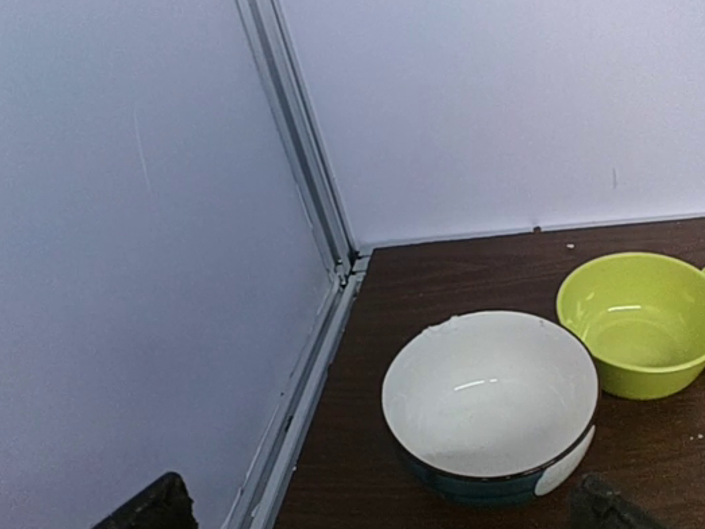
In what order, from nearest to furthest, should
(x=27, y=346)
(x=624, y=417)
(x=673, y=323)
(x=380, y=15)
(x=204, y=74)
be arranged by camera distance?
(x=27, y=346)
(x=624, y=417)
(x=673, y=323)
(x=204, y=74)
(x=380, y=15)

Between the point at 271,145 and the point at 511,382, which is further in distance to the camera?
the point at 271,145

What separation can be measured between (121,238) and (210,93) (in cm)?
15.5

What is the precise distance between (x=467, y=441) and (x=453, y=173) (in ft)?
0.966

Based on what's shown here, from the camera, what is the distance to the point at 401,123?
1.452 ft

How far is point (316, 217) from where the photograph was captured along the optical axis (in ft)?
1.636

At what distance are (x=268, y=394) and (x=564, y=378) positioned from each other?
0.813 feet

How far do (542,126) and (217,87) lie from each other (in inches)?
11.99

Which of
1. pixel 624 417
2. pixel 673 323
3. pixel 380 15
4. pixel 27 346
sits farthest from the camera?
pixel 380 15

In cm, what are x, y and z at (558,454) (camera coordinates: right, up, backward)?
(8.8, -8.1, -16.9)

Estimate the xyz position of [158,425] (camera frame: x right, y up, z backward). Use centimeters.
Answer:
(-12.1, -9.9, -25.2)

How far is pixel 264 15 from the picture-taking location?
1.275 ft

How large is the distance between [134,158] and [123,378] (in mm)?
133

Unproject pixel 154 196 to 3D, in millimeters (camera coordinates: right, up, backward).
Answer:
(-129, 44, -274)

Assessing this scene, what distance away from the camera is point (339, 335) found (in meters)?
0.414

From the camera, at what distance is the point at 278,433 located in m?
0.351

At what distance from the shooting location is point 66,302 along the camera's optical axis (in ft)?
0.666

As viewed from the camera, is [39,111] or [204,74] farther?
[204,74]

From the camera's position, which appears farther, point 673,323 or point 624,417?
point 673,323

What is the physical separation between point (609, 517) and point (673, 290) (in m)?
0.257

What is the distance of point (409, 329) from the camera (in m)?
0.364

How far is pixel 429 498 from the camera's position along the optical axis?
0.763ft

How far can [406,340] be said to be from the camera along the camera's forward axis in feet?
1.157
